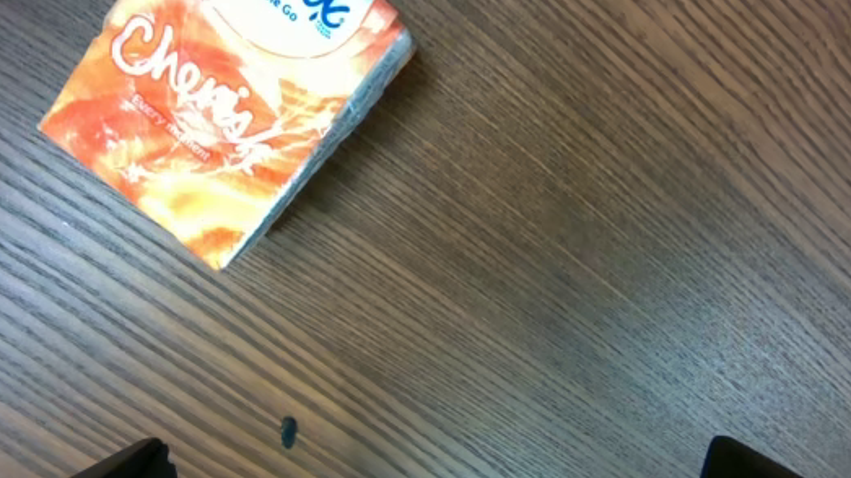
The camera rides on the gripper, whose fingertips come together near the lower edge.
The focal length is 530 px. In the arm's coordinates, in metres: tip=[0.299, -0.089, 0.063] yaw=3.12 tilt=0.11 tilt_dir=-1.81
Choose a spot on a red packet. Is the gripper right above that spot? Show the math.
Red packet: at (230, 77)
Going straight down, the gripper lands at: (430, 306)
Error right in the image ≈ -0.044 m
Error up in the image ≈ 0.066 m
Image right, in the arm's axes = (cos(yaw), sin(yaw)) = (cos(3.12), sin(3.12)) = (-1.000, 0.022)
Image up, in the arm's axes = (-sin(yaw), cos(yaw)) = (-0.022, -1.000)
Move = error right × image right + error up × image up = -0.044 × (-1.000, 0.022) + 0.066 × (-0.022, -1.000) = (0.043, -0.067) m
Goal = tip + move = (0.299, -0.089) + (0.043, -0.067) = (0.342, -0.156) m
Length of the move = √(0.043² + (-0.067)²) = 0.080 m
Lined up (within 0.02 m)? 0.080 ≥ 0.02, so no
